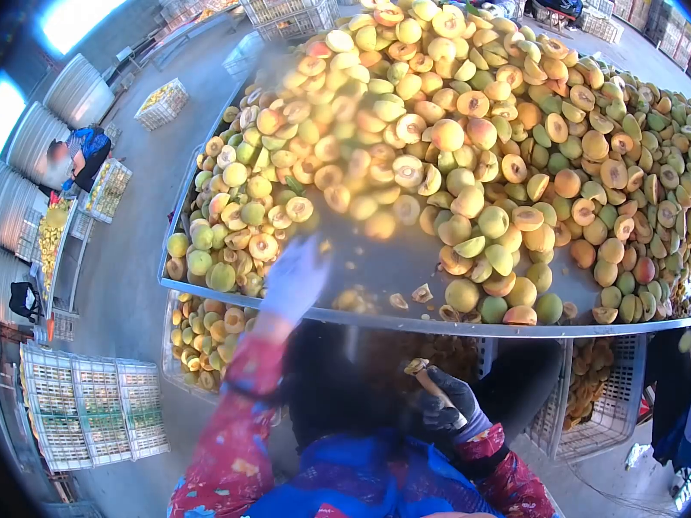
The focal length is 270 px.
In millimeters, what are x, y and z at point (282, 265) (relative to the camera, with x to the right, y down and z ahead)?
(-90, 9, 374)

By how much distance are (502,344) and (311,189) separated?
1.883ft

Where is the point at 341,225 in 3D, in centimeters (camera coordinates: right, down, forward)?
(-0.9, -7.2, 57.8)

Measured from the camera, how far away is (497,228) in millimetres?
406

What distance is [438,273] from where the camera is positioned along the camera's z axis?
485 millimetres

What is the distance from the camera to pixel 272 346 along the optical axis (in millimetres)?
339

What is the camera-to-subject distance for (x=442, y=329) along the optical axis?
403 millimetres

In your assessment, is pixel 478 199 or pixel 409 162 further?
pixel 409 162

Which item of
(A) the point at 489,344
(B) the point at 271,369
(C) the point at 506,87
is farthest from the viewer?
(A) the point at 489,344

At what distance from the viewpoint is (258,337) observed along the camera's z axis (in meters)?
0.339

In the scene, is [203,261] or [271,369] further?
[203,261]

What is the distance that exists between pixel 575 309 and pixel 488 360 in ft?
0.752

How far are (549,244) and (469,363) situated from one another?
361 millimetres

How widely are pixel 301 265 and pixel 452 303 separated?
27.0cm

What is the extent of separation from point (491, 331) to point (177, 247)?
28.92 inches

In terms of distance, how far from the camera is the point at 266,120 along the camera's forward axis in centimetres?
54.3

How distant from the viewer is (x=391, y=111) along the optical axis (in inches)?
18.29

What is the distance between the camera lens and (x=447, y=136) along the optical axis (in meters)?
0.418

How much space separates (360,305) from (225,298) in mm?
299

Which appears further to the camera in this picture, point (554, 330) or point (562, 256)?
point (562, 256)

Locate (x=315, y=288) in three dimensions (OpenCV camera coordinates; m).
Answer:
(-0.042, 0.041, 0.367)

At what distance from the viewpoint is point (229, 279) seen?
52.2cm

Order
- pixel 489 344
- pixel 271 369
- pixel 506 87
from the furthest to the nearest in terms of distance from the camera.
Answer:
1. pixel 489 344
2. pixel 506 87
3. pixel 271 369
